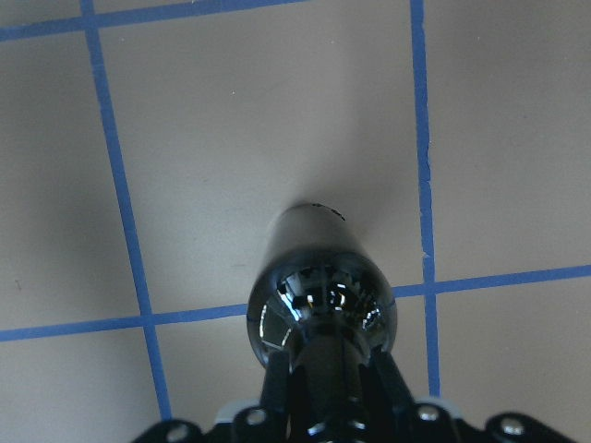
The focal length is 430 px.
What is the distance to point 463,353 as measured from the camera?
37.1 centimetres

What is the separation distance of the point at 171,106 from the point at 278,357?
0.239 m

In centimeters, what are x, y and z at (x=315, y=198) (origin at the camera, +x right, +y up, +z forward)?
(1.1, 1.6, 34.2)

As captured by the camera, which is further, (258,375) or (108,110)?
(258,375)

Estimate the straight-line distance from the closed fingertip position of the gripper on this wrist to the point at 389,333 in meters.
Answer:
0.051

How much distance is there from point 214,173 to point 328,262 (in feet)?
0.568

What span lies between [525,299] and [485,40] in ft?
0.698

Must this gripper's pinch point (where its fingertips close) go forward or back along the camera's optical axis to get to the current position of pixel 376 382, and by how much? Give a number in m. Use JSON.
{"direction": "back", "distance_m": 0.018}

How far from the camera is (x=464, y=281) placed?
1.171 feet

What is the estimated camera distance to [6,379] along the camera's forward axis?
1.236 feet

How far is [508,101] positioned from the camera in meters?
0.326

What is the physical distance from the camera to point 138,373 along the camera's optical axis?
375mm

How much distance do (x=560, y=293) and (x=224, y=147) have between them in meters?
0.304

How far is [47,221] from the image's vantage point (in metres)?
0.346

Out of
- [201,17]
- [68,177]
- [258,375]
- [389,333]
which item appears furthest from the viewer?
[258,375]

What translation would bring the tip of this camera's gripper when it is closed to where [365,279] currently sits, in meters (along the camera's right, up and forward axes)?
(0.019, 0.032, 0.037)

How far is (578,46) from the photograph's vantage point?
0.318 metres

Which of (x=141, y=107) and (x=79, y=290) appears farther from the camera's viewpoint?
(x=79, y=290)

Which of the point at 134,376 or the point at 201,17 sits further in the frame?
the point at 134,376

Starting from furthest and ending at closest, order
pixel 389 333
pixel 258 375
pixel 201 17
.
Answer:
1. pixel 258 375
2. pixel 201 17
3. pixel 389 333

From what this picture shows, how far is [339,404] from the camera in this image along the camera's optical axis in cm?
12.3

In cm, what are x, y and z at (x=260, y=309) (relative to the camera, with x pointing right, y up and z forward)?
(-1.8, -4.1, 19.5)

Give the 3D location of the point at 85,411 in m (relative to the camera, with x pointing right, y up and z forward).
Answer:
(-0.195, -0.174, 0.383)

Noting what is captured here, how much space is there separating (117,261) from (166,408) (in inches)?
5.57

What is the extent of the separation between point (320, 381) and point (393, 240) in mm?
227

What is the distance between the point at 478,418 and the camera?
0.385m

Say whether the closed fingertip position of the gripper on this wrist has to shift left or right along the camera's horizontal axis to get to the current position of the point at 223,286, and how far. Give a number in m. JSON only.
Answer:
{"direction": "left", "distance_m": 0.075}
